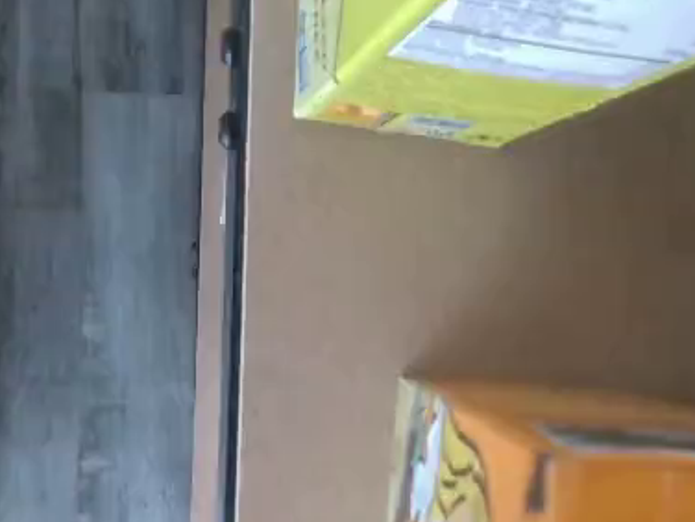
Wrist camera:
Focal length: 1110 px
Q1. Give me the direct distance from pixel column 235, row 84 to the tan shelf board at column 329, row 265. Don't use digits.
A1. two inches

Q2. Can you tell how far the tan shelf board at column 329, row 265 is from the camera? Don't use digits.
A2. ten inches

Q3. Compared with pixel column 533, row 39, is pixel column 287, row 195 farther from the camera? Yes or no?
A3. yes

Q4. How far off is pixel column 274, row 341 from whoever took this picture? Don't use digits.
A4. ten inches

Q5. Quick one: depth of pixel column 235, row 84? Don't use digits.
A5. ten inches

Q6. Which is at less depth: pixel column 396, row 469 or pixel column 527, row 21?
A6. pixel column 527, row 21

